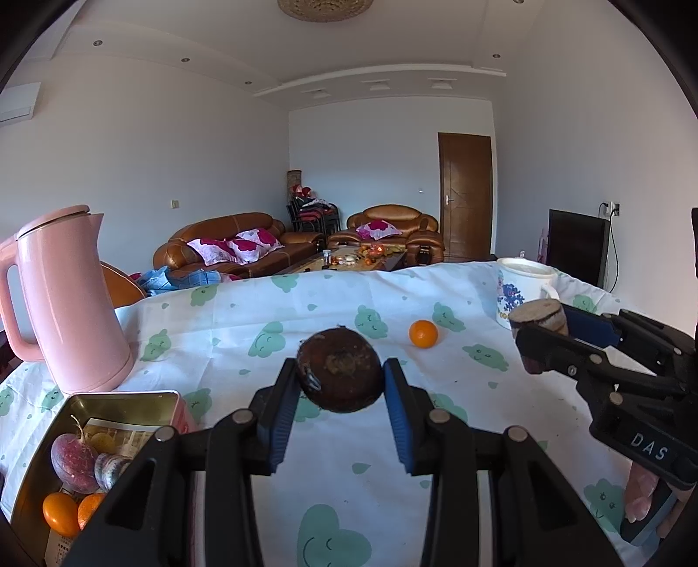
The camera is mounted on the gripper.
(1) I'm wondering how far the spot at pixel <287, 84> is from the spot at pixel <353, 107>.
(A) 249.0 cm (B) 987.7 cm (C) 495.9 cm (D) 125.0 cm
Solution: D
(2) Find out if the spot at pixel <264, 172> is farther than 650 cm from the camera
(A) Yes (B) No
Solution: B
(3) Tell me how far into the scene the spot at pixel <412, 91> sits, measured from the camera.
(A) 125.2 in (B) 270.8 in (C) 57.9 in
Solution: A
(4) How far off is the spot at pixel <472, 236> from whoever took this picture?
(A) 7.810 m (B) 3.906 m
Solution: B
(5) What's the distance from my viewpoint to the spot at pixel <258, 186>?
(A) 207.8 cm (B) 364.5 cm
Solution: B
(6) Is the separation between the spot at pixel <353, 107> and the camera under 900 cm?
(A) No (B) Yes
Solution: B
